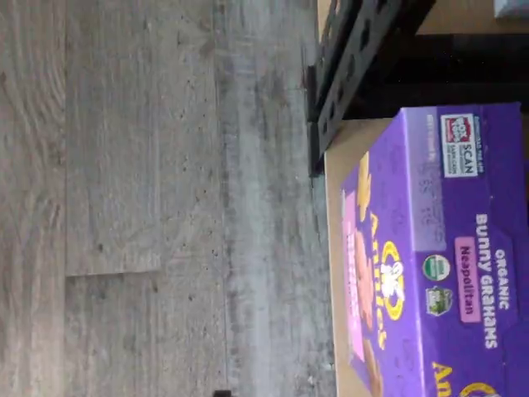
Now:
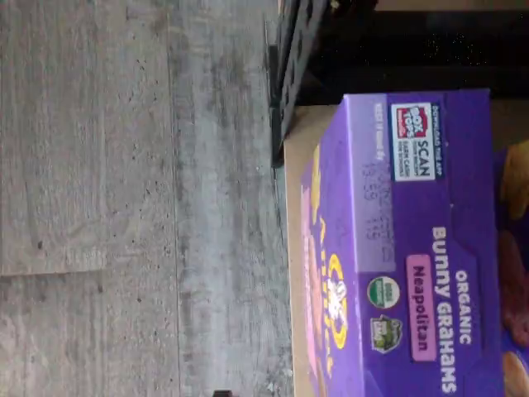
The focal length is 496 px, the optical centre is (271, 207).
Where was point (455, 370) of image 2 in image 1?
[496, 330]
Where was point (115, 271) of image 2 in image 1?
[168, 272]
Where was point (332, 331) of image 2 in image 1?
[386, 307]
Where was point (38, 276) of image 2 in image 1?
[99, 276]
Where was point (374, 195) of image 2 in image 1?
[428, 189]
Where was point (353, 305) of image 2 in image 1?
[411, 278]
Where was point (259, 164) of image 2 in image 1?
[298, 173]
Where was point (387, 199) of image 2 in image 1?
[438, 192]
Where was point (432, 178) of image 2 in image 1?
[475, 174]
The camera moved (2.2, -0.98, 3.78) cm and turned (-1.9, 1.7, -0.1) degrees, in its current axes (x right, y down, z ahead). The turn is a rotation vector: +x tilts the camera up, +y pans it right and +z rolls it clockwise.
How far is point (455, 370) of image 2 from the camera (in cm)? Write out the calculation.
Match in image 1: (496, 330)
Lens distortion: small
Corrected for the turn = (496, 330) rotated by (1.9, -1.7, 0.1) degrees = (477, 312)
Disparity in y = 312 - 370 = -58 px
Pixels from centre = 312 - 207 = 105 px
Depth = (focal length × move down - pixels from centre × move ahead) / disparity = (496 × (-0.98) - 105 × 3.78) / (-58) = (-486.08 - 396.9) / (-58) = -882.98 / (-58) = 15.2 cm
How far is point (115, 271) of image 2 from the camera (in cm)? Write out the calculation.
Match in image 1: (168, 272)
Lens distortion: small
Corrected for the turn = (168, 272) rotated by (1.9, -1.7, 0.1) degrees = (153, 256)
Disparity in x = 153 - 115 = 38 px
Pixels from centre = 153 - 271 = -118 px
Depth = (focal length × move right - pixels from centre × move ahead) / disparity = (496 × 2.2 - (-118) × 3.78) / 38 = (1091.2 - (-446.04)) / 38 = 1537.24 / 38 = 40.5 cm
